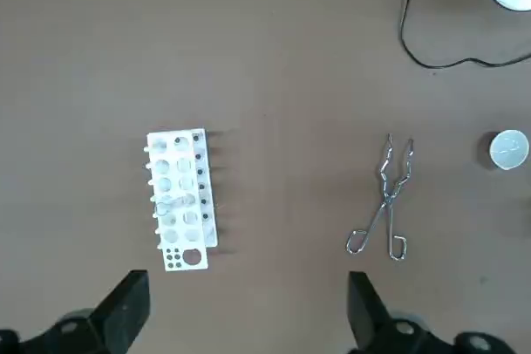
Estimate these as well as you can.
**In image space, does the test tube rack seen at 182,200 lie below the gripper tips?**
No

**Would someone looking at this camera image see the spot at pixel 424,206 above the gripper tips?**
Yes

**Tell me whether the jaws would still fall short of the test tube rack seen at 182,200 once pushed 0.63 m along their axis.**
No

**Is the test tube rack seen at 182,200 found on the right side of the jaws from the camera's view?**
No

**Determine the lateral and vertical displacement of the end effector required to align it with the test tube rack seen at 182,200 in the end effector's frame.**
0.133 m left, 0.051 m down

